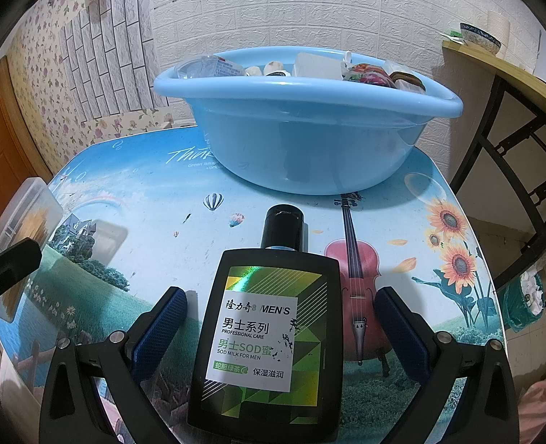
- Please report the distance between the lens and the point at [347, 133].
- Roughly 10.1cm.
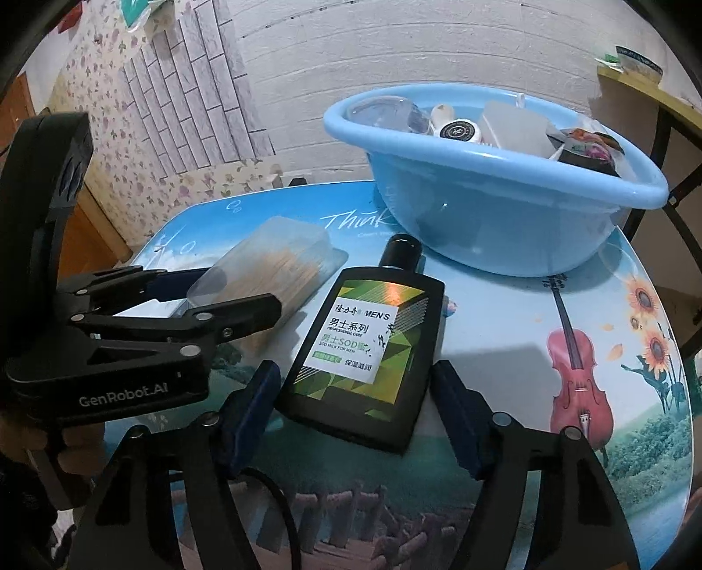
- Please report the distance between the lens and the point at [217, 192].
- Roughly 88.4cm.
